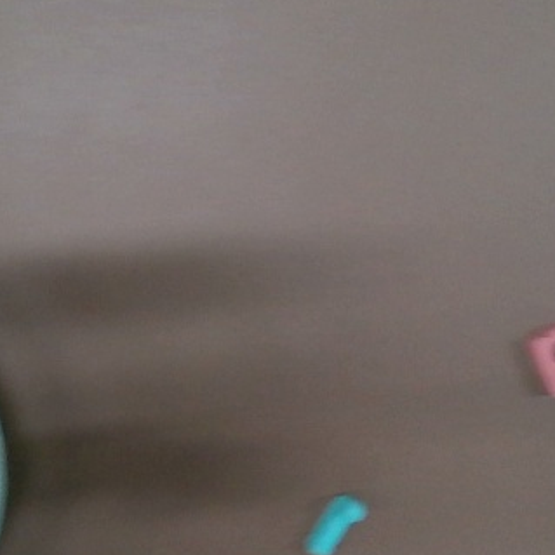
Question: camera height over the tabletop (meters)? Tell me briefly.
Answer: It's 0.284 metres up.

